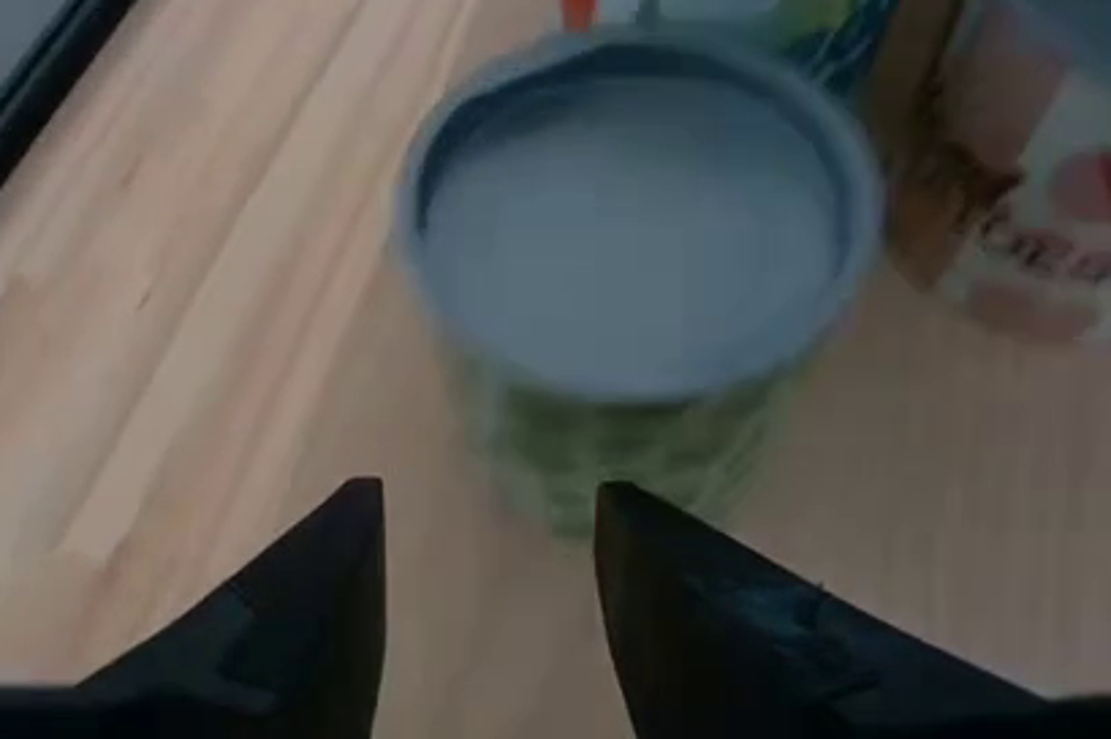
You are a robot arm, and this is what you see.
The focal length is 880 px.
10 cm of clearance, enough for the can near x=642, y=191? Yes or no?
Answer: yes
